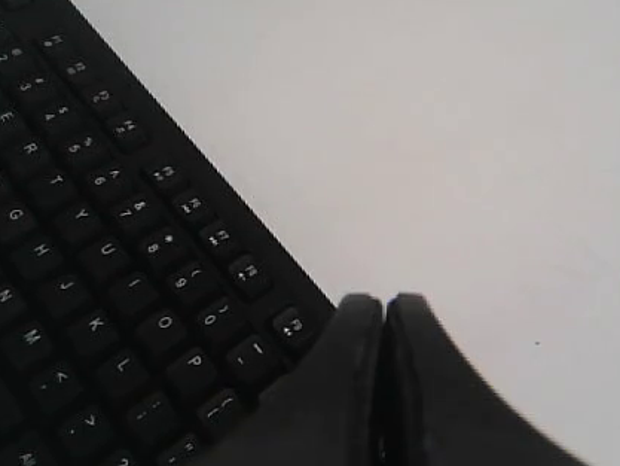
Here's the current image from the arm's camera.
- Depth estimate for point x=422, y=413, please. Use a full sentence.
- In camera coordinates, point x=422, y=413 has a depth of 8.0 cm.
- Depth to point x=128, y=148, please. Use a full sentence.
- Point x=128, y=148 lies at roughly 31.7 cm from the camera.
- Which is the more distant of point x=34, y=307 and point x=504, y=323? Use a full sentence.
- Of point x=34, y=307 and point x=504, y=323, the more remote from the camera is point x=504, y=323.
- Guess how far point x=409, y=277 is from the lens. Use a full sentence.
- Point x=409, y=277 sits 33.0 cm from the camera.
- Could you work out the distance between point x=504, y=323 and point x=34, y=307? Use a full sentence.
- The direct distance between point x=504, y=323 and point x=34, y=307 works out to 19.2 cm.
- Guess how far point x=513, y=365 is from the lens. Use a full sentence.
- Measured from the camera, point x=513, y=365 is 31.7 cm away.
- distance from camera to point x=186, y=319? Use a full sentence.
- The estimated depth of point x=186, y=319 from the camera is 28.5 cm.
